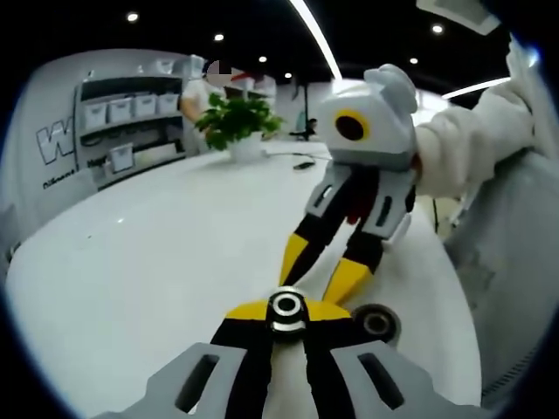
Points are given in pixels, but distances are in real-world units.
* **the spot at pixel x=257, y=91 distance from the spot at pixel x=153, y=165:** 2529 millimetres
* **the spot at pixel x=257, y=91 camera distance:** 3116 millimetres
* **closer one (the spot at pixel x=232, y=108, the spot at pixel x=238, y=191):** the spot at pixel x=238, y=191
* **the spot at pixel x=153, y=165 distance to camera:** 1792 millimetres
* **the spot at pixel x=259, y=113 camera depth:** 624 millimetres
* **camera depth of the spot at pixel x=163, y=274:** 166 millimetres
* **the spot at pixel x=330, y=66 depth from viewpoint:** 3092 millimetres
